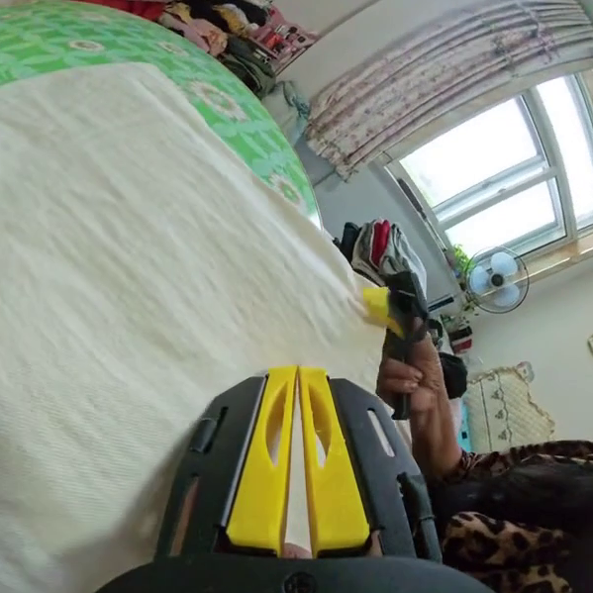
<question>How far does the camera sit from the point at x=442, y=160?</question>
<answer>238.0 centimetres.</answer>
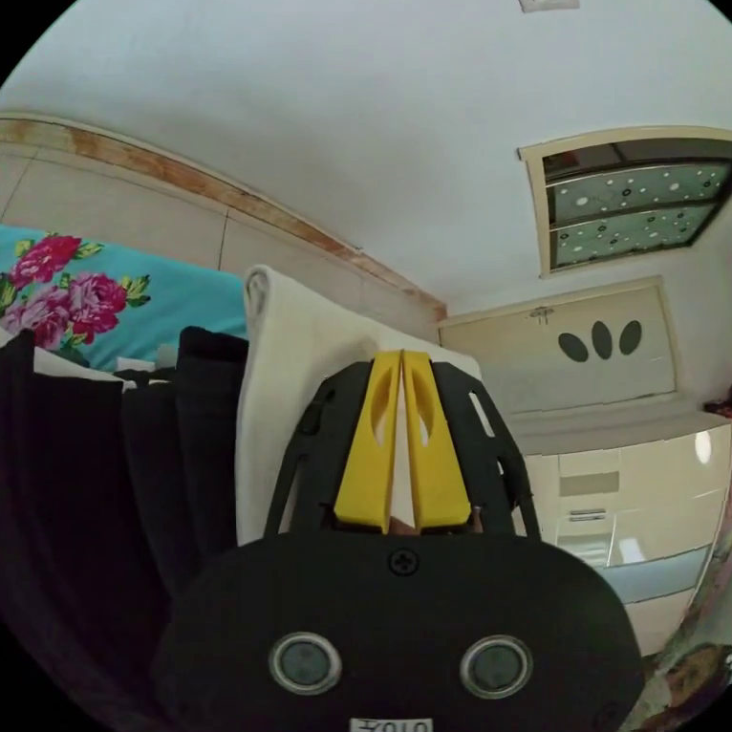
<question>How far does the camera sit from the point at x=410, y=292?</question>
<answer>227.2 centimetres.</answer>
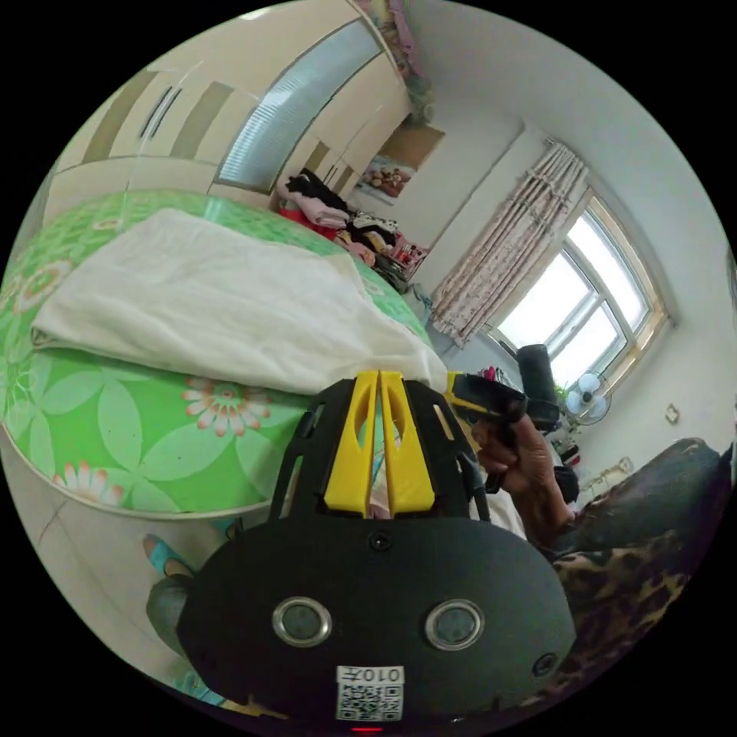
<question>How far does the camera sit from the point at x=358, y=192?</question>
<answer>198.5 centimetres.</answer>
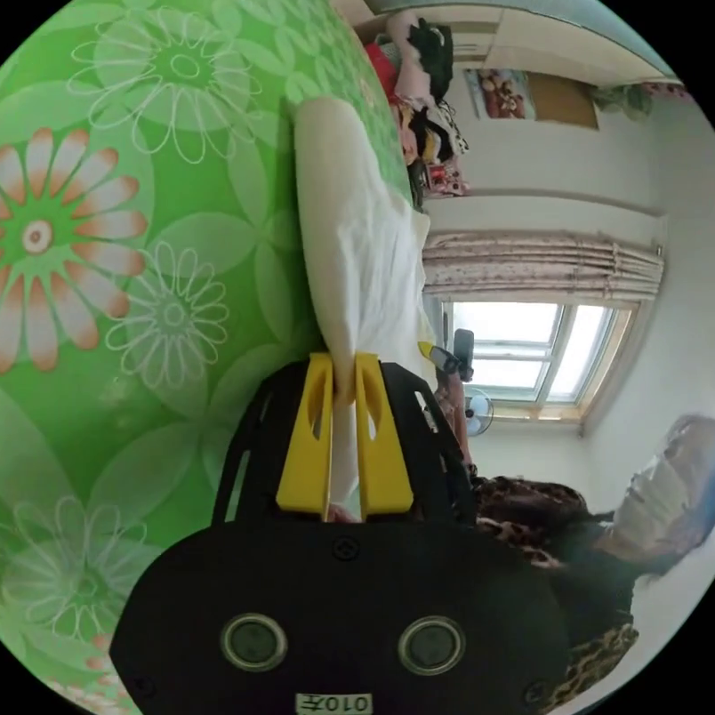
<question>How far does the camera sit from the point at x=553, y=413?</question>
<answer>313.2 centimetres.</answer>
